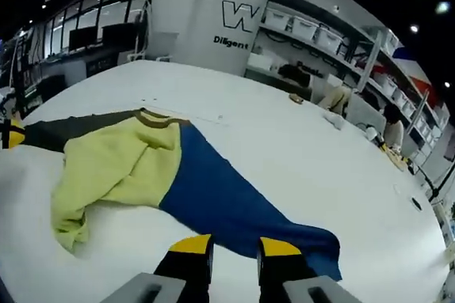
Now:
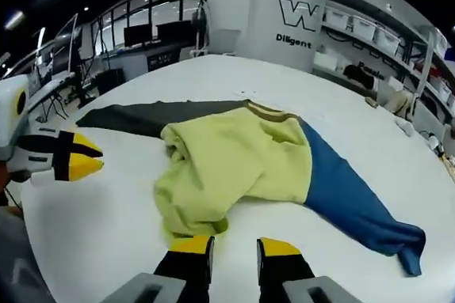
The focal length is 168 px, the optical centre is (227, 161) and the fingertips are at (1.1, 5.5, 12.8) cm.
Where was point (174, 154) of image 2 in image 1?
[66, 166]
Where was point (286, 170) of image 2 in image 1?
[150, 175]
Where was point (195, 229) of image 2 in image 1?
[67, 227]
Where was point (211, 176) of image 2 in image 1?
[73, 184]
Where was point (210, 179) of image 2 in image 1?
[71, 187]
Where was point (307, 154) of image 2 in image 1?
[177, 159]
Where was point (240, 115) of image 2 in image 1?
[124, 126]
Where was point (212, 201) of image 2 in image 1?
[71, 204]
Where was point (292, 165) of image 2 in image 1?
[158, 170]
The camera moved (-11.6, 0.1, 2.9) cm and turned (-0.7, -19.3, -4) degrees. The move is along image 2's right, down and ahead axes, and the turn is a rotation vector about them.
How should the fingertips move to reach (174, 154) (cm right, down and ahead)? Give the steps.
In image 1: (66, 166)
Lens distortion: too large to triangulate
Depth ≈ 22.6 cm
Right of the camera ≈ -7.4 cm
Down from the camera ≈ -1.0 cm
From the fingertips = (right, down, depth) - fingertips = (-7.4, -1.0, 22.6) - (1.1, 5.5, 12.8) = (-8.5, -6.5, 9.8) cm
Is that point where the fingertips would close? no
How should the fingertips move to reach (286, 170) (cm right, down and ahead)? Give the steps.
In image 1: (150, 175)
Lens distortion: too large to triangulate
Depth ≈ 22.2 cm
Right of the camera ≈ 8.2 cm
Down from the camera ≈ 1.2 cm
From the fingertips = (right, down, depth) - fingertips = (8.2, 1.2, 22.2) - (1.1, 5.5, 12.8) = (7.1, -4.3, 9.4) cm
Is that point where the fingertips would close? no
